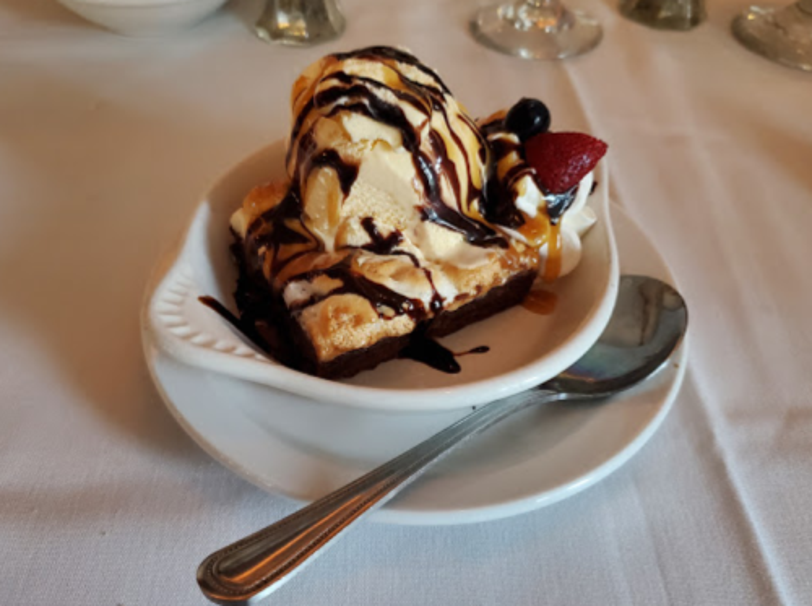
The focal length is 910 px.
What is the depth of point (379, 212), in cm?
30.4
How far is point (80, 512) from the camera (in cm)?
25.8
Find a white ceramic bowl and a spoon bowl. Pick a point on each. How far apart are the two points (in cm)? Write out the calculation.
White ceramic bowl: at (395, 379), depth ≈ 29.7 cm
Spoon bowl: at (627, 341), depth ≈ 29.7 cm
Offset across the image ≈ 7.7 cm
Depth offset = 29.7 - 29.7 = 0.0 cm
Distance = sqrt(offset across the image^2 + depth offset^2) = sqrt(7.7^2 + 0.0^2) = 7.7 cm
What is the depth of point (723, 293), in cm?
33.8
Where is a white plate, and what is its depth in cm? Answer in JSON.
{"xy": [369, 436], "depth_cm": 26.8}
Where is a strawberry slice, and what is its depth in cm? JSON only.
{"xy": [562, 158], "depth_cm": 32.0}
